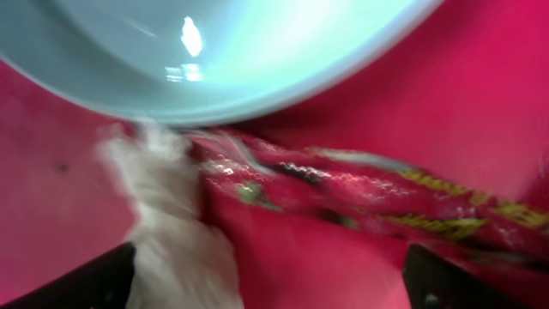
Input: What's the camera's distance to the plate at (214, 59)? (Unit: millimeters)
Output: 96
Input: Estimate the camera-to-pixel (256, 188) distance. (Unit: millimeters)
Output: 97
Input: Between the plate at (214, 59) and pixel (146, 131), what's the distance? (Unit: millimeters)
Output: 35
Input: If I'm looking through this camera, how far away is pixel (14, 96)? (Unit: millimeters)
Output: 114
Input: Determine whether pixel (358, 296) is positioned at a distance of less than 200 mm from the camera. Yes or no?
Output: yes
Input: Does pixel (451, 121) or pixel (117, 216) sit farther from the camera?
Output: pixel (117, 216)
